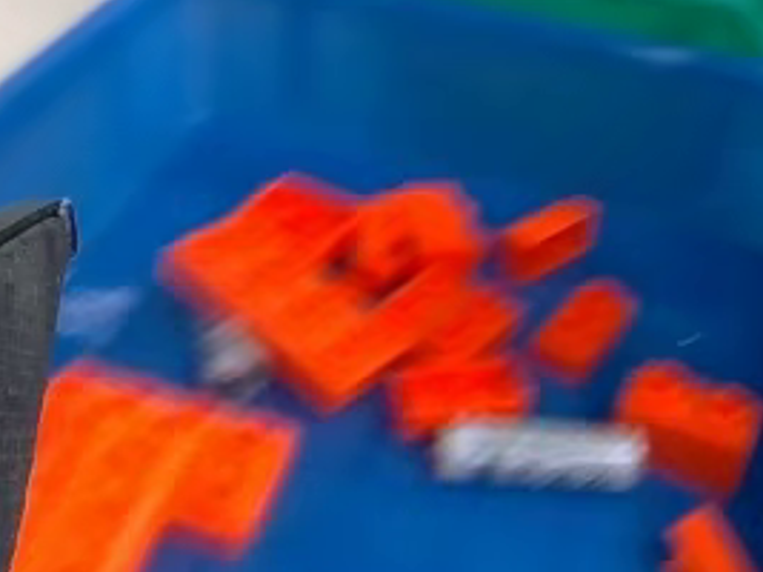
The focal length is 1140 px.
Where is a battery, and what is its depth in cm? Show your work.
Pixel: (581, 456)
Endpoints: (436, 445), (644, 459)
Span in the image = √((644 − 436)² + (459 − 445)²) = 208 px
Actual span ≈ 4.8 cm
Depth = focal length × actual span / span in the image = 1140 × 4.8 / 208 = 26.3 cm
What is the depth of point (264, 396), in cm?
28.3
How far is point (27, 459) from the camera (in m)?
0.088
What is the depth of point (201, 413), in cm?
26.3
